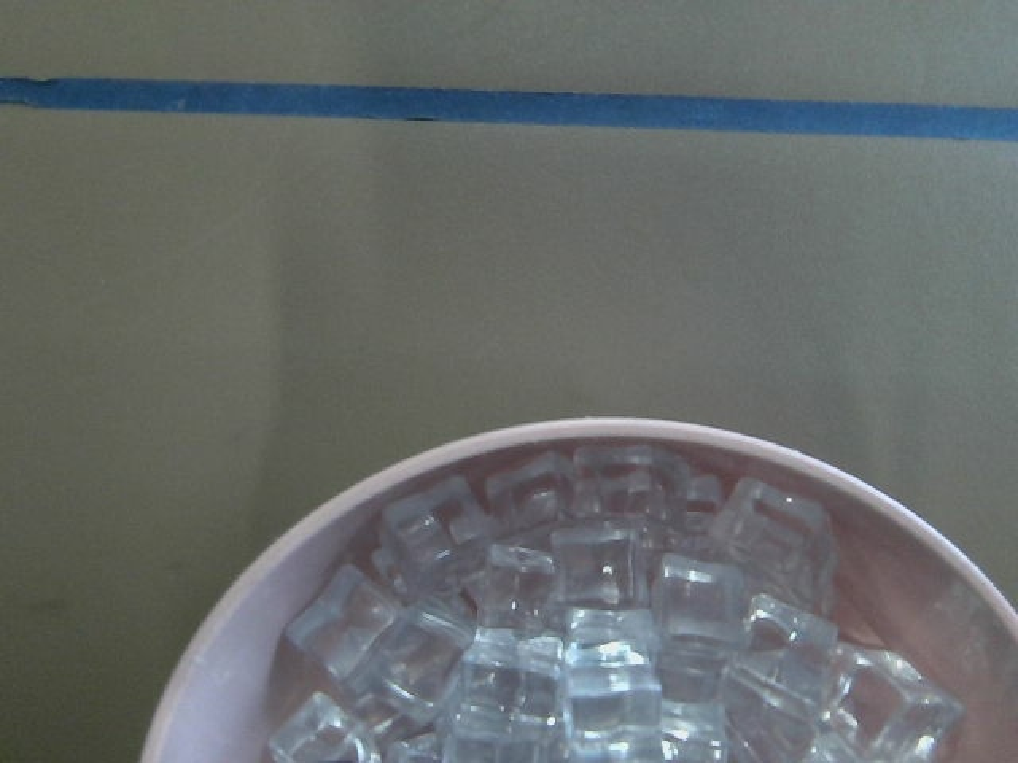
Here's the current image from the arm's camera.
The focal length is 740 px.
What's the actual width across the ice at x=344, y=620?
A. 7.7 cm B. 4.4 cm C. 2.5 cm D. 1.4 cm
C

